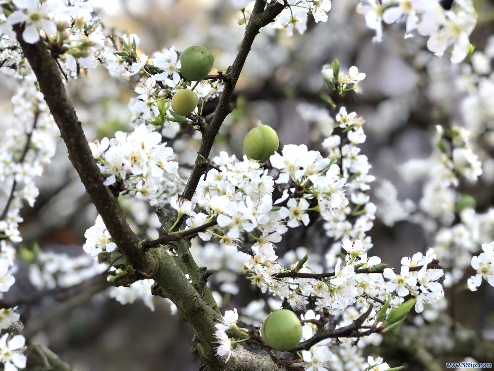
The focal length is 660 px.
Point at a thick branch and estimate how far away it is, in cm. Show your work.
Position in the image: (79, 148)
Edge pixels: (20, 26), (139, 269)
Apparent span = sqrt((139 - 20)^2 + (269 - 26)^2) = 271 px
Actual span: about 18.7 cm
Distance = focal length * actual span / apparent span = 660 * 18.7 / 271 = 45.5 cm
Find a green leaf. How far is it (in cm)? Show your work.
Position in the image: (400, 312)
Edge pixels: (386, 323), (416, 298)
Apparent span = sqrt((416 - 386)^2 + (323 - 298)^2) = 39 px
Actual span: about 2.7 cm
Distance = focal length * actual span / apparent span = 660 * 2.7 / 39 = 45.7 cm
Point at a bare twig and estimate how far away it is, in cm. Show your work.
Position in the image: (179, 235)
Edge pixels: (143, 246), (215, 222)
Apparent span = sqrt((215 - 143)^2 + (246 - 222)^2) = 76 px
Actual span: about 5.6 cm
Distance = focal length * actual span / apparent span = 660 * 5.6 / 76 = 48.6 cm
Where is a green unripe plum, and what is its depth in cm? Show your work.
Position in the image: (281, 330)
Edge pixels: (280, 351), (284, 309)
Apparent span = sqrt((284 - 280)^2 + (351 - 309)^2) = 42 px
Actual span: about 3.0 cm
Distance = focal length * actual span / apparent span = 660 * 3.0 / 42 = 47.1 cm
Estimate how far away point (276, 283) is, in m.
0.559
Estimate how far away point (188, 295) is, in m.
0.540
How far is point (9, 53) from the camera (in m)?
0.628
